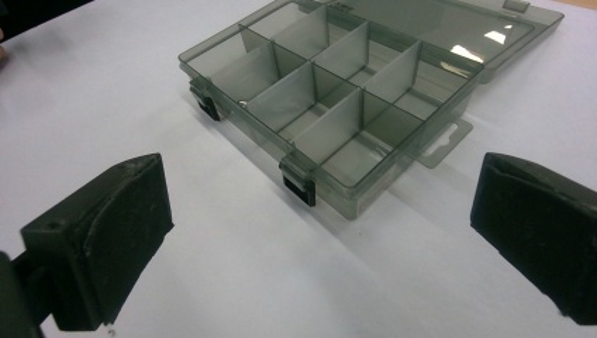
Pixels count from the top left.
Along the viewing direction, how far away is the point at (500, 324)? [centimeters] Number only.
14.6

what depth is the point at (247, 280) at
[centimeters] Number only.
17.7

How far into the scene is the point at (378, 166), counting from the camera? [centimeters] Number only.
16.1

